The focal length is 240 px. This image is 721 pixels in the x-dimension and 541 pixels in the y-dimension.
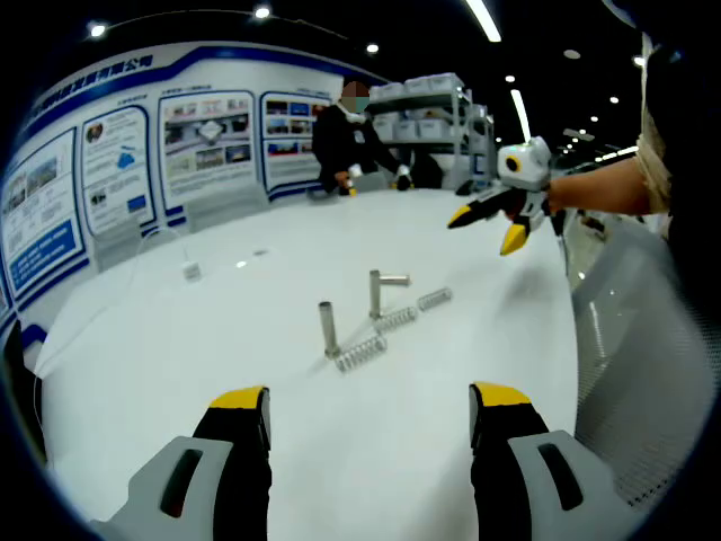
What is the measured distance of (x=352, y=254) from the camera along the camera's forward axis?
1.563ft

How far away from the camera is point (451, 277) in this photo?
365mm

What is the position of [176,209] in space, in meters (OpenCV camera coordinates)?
(-1.590, -0.571, 1.501)

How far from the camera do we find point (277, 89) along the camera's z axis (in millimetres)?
1780

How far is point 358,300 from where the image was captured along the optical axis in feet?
1.043

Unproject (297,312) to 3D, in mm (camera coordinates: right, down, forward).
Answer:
(-85, 46, 296)

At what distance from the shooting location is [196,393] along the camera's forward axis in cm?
16.7

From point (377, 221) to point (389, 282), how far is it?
0.418 metres

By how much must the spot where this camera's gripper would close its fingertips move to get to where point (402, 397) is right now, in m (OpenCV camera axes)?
(0.028, 0.041, 0.062)

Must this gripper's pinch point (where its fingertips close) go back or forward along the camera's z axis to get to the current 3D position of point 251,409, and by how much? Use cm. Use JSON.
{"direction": "back", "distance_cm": 3.4}

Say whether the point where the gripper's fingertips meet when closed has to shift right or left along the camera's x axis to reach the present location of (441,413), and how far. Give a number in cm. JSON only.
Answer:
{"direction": "right", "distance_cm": 5.7}

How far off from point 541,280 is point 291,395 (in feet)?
1.381

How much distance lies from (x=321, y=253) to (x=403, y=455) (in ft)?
1.361

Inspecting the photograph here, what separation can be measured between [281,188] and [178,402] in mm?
2463

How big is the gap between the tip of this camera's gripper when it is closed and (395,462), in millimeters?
70

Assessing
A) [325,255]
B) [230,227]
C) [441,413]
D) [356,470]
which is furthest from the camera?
[230,227]

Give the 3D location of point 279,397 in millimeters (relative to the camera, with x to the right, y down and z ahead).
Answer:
(-72, 104, 177)

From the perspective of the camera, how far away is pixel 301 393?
0.183 meters

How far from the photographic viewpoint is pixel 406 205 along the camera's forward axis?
3.226 ft

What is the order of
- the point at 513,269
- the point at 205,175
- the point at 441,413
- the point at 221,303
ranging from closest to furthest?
the point at 441,413, the point at 221,303, the point at 513,269, the point at 205,175

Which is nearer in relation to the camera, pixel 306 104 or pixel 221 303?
pixel 221 303

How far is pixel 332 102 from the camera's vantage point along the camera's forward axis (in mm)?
2337

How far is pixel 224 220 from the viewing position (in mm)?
940

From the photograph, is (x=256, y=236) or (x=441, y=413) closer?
(x=441, y=413)

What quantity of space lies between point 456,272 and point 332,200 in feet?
2.843

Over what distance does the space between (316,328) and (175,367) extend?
0.179 meters

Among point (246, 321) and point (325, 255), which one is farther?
point (325, 255)
